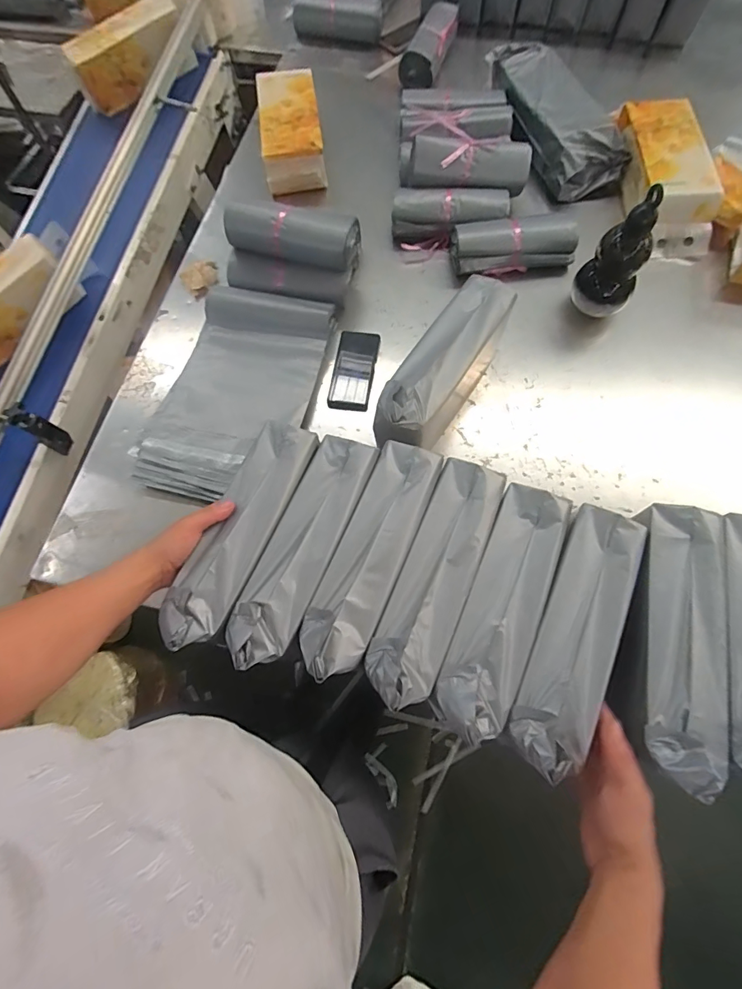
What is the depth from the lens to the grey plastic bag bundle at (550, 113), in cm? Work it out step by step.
Opposite edges: (514, 43), (598, 194)
Physical size across the line of sight ≈ 38.5 cm
Size in pixels = √((598 − 514)² + (194 − 43)²) = 173 px
Focal length ≈ 440 px
Depth = focal length × physical size ÷ size in pixels = 440 × 38.5 ÷ 173 = 97.9 cm
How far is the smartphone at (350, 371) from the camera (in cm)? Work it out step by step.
Opposite edges: (362, 332), (346, 411)
Physical size across the line of sight ≈ 15.0 cm
Size in pixels = √((362 − 346)² + (411 − 332)²) = 81 px
Depth = focal length × physical size ÷ size in pixels = 440 × 15.0 ÷ 81 = 81.5 cm
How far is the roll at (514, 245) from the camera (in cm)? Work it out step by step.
Opposite edges: (449, 251), (579, 239)
Physical size across the line of sight ≈ 25.8 cm
Size in pixels = √((579 − 449)² + (251 − 239)²) = 131 px
Depth = focal length × physical size ÷ size in pixels = 440 × 25.8 ÷ 131 = 86.7 cm
